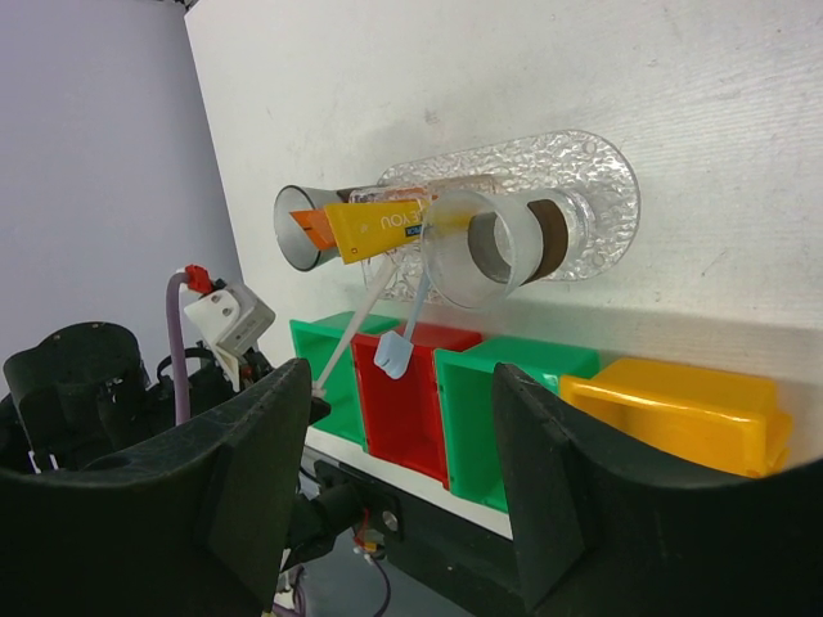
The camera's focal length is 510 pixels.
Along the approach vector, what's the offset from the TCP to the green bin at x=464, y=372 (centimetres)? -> 16.3 cm.
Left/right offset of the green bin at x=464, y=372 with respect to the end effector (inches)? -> 2.1 in to the right.
